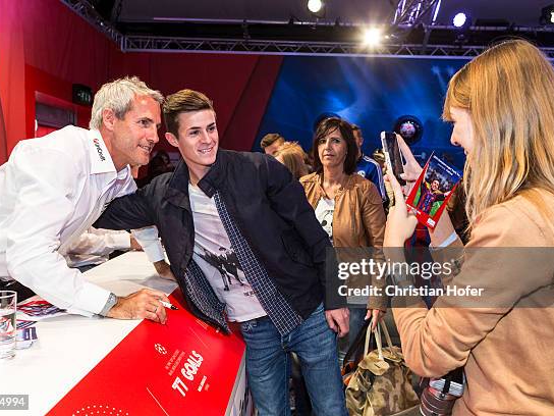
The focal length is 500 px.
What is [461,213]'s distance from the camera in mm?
2150

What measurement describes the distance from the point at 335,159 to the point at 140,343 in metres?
1.76

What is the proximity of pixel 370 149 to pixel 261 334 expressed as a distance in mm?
6682

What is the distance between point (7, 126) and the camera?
4659 millimetres

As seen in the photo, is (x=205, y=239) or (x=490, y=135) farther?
(x=205, y=239)

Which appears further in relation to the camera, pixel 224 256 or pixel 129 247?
pixel 129 247

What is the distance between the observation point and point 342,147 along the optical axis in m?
2.86

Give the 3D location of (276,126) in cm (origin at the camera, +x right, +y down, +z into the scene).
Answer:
(-1, -136, 834)

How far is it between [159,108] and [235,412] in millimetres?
1200

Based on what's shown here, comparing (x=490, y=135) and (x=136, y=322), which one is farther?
(x=136, y=322)

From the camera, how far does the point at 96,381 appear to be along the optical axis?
110 cm

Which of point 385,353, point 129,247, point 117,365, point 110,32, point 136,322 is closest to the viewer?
point 117,365

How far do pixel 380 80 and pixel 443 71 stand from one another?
1.03 m

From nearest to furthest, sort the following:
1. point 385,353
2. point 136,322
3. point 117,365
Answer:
point 117,365
point 136,322
point 385,353

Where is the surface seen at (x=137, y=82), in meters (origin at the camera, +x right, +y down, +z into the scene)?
(-0.57, -0.52, 2.04)

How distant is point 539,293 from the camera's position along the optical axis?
0.95 metres

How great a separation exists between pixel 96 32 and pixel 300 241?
6.21m

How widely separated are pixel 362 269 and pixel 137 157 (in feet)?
3.31

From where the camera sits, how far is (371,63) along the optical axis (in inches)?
324

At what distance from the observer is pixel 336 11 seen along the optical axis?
7.52 meters

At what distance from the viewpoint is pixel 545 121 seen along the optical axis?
0.98m

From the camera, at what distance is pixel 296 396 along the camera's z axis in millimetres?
2697

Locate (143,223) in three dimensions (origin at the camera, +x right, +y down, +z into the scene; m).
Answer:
(-0.54, 0.06, 1.98)
